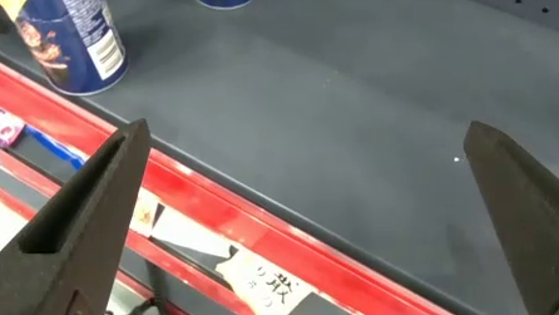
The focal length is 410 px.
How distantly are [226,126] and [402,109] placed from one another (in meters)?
0.140

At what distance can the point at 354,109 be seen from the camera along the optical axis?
32.5cm

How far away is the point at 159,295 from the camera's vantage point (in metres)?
1.014

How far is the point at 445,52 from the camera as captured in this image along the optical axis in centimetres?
36.4

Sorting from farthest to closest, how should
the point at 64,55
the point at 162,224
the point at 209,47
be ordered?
1. the point at 162,224
2. the point at 209,47
3. the point at 64,55

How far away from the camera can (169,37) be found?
0.359 meters

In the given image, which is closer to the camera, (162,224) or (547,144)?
(547,144)

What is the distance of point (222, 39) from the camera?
360mm

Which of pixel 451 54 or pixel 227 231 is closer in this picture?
pixel 227 231

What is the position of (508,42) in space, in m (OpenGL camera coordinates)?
(0.207, 0.105, -0.374)

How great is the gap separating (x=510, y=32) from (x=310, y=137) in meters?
0.228

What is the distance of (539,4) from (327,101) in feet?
0.740

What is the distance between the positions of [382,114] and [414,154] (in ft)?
0.134

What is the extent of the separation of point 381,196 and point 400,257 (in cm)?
4.4

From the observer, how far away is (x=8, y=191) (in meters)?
1.144

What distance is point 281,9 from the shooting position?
0.383 m

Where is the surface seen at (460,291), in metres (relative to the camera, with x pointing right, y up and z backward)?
(0.110, -0.082, -0.254)

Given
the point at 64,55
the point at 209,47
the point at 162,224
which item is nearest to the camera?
the point at 64,55

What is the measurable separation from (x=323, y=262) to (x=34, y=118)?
26.4 cm

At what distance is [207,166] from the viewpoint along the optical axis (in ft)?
0.961

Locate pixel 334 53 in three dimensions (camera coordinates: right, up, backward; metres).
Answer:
(0.047, 0.090, -0.357)

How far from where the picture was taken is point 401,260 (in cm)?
26.3
